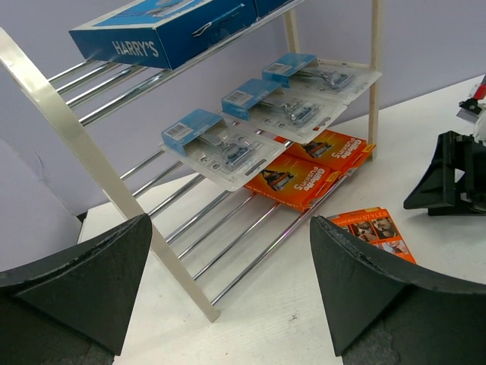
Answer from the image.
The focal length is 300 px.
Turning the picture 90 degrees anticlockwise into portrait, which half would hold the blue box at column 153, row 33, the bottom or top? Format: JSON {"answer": "bottom"}
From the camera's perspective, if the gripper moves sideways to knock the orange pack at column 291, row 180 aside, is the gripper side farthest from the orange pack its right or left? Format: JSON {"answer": "left"}
